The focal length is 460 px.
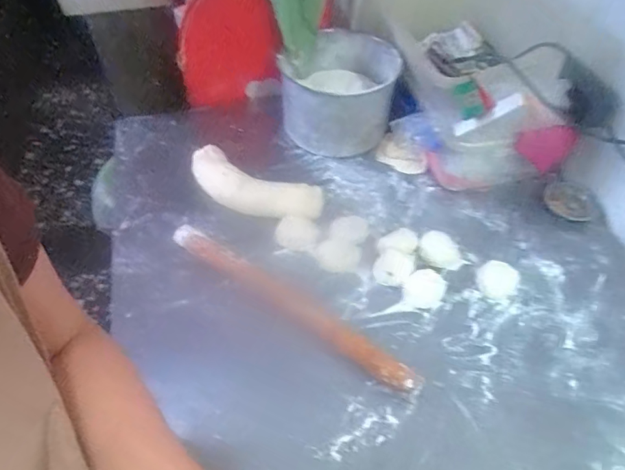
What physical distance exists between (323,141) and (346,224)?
0.166 m

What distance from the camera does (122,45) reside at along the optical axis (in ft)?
4.446

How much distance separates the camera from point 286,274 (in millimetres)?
694

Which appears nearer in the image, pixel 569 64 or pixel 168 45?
pixel 569 64

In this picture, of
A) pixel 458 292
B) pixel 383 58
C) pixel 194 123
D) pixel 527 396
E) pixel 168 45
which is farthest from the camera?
pixel 168 45

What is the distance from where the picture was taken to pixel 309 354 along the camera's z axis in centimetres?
62.3

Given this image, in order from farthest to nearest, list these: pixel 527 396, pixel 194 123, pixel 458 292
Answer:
pixel 194 123, pixel 458 292, pixel 527 396

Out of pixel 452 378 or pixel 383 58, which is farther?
pixel 383 58

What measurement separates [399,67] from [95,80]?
1.026m

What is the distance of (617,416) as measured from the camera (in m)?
0.559

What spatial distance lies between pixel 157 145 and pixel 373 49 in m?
0.438

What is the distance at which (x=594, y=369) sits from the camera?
0.595 m

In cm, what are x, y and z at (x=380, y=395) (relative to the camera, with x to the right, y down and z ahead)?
(8.5, 20.1, 57.6)

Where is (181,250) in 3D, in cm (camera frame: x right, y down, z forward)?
(-20.0, 2.3, 69.9)

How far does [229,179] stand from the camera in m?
0.750

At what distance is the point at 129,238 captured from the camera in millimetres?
722

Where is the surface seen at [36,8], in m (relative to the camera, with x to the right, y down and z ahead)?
(-0.826, -0.679, 1.375)

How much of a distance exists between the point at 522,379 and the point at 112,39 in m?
1.379

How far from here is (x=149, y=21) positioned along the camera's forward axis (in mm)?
1316

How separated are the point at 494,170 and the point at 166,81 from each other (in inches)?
40.37

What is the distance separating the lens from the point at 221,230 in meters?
0.741

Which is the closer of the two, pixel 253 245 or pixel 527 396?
pixel 527 396

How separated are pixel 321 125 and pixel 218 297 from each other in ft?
1.103
